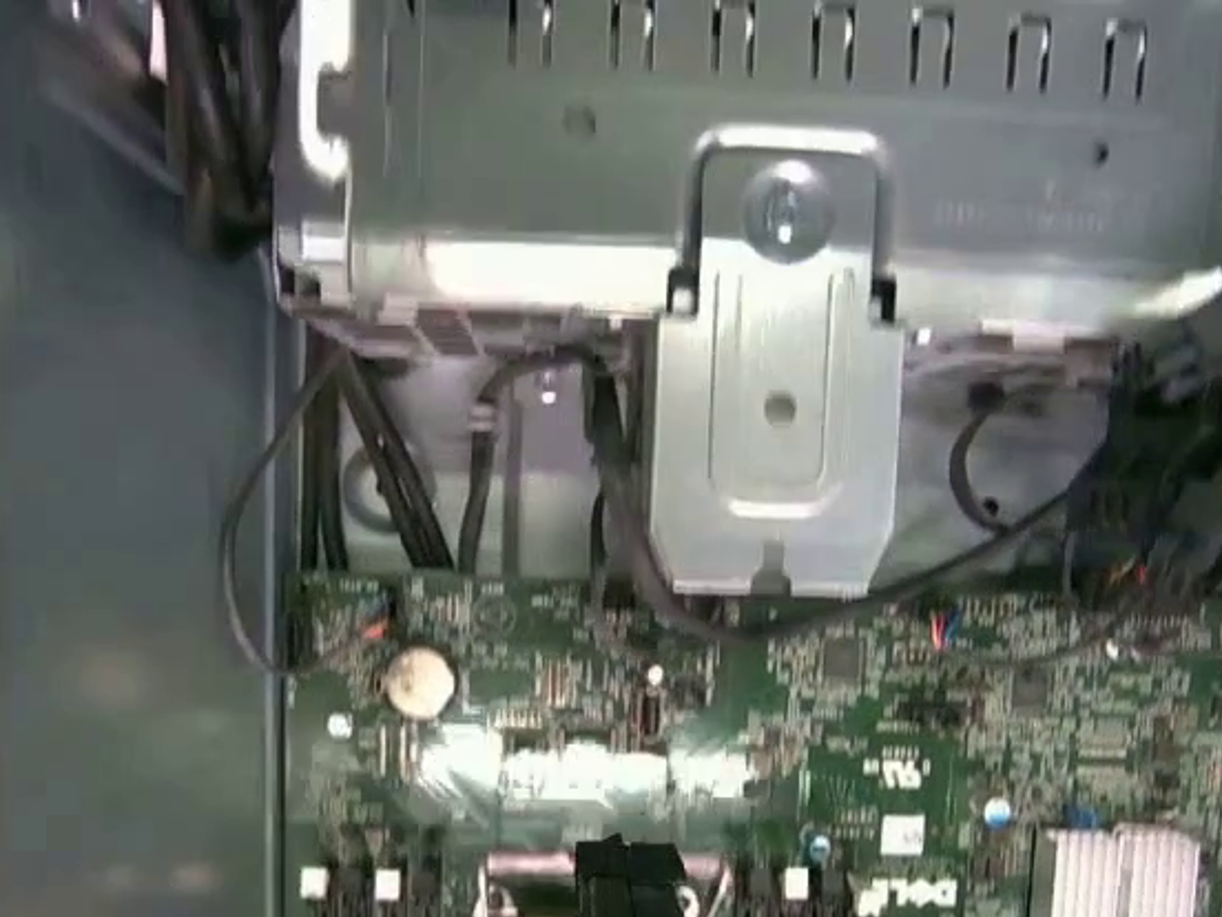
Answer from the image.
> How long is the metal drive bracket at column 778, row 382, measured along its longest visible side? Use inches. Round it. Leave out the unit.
4
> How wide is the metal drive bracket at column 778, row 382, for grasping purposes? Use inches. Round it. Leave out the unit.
2
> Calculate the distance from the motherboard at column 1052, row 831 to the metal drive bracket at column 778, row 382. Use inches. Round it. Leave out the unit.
7
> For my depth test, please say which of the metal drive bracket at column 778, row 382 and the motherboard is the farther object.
motherboard
